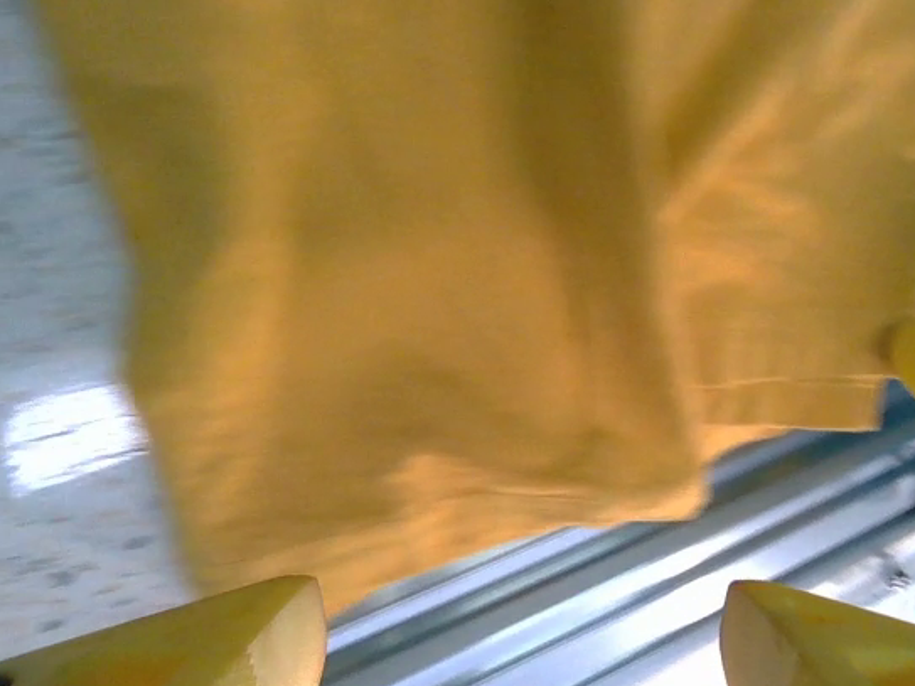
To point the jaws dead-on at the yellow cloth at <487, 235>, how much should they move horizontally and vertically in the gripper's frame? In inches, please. 0.3 to the left / 1.3 up
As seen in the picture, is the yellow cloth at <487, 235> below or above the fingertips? Above.
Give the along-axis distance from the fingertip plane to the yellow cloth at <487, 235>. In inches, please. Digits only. 3.0
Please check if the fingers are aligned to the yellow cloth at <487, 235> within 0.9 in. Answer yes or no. No.
